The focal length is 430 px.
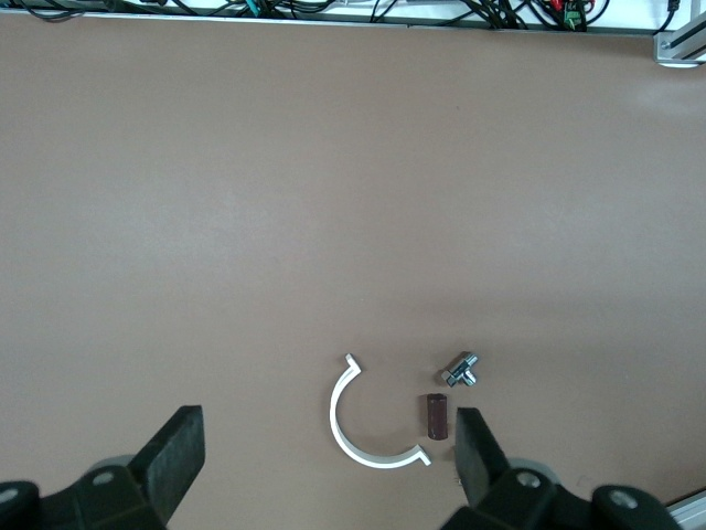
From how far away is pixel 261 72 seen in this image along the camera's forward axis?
2.055 feet

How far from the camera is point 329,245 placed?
2.083 feet

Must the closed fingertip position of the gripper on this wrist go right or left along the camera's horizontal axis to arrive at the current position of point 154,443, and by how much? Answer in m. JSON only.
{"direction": "left", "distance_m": 0.048}

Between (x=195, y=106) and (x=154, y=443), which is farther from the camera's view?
(x=195, y=106)

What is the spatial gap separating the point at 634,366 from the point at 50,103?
0.961 m

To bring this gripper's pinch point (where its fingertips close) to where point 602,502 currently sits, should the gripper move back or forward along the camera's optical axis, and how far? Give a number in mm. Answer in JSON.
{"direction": "back", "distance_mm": 69}

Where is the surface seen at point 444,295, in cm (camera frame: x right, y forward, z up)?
(13.1, 64.3, -3.8)

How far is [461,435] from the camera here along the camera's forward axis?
5.63 inches

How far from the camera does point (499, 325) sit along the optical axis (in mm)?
647

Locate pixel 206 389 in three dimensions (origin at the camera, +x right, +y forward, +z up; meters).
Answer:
(-0.222, 0.633, -0.177)

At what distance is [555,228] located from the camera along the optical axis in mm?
647

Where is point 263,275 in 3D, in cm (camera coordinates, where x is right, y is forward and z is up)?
(-13.8, 63.2, -0.9)

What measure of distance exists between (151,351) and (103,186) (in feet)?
0.830

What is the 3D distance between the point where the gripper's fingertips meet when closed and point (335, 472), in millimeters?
537

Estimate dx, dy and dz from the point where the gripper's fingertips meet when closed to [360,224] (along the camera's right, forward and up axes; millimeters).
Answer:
(16, 472, 129)

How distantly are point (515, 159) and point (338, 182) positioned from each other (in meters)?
0.270

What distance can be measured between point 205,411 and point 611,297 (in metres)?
0.640

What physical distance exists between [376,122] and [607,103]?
35.4cm

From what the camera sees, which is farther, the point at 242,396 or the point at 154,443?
the point at 242,396

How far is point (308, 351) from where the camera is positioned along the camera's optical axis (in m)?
0.637

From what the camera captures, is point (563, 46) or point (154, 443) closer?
point (154, 443)

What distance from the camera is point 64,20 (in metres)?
0.614

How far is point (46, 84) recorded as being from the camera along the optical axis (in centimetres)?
61.5

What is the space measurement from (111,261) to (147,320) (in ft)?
0.333

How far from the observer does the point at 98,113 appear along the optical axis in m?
0.619
